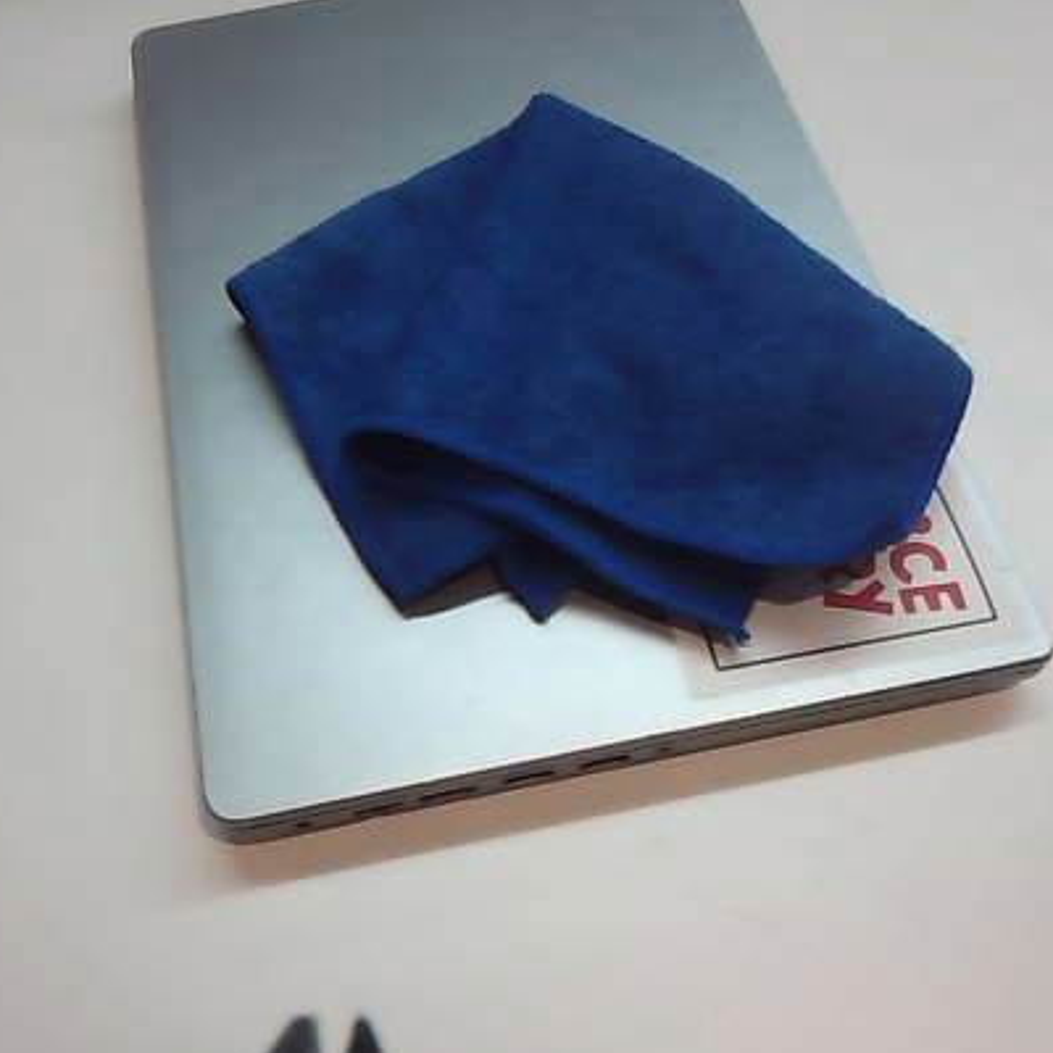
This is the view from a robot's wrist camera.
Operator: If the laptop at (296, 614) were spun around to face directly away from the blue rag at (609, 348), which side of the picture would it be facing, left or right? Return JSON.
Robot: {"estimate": "left"}
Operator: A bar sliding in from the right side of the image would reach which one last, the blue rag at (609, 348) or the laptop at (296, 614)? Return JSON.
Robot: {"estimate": "the laptop"}
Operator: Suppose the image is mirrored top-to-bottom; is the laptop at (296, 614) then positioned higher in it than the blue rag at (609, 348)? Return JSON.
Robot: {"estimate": "yes"}
